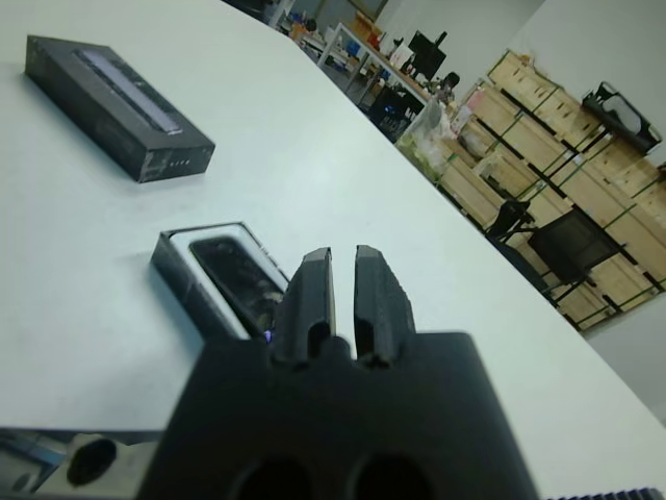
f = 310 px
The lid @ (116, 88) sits 19 centimetres from the camera.
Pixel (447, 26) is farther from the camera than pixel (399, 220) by 340 centimetres.
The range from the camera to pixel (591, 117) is 239 centimetres.
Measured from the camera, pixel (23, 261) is 12 centimetres away.
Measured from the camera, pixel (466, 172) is 254 centimetres away.
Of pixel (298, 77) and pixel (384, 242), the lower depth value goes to pixel (384, 242).
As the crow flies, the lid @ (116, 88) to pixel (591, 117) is 322 centimetres.
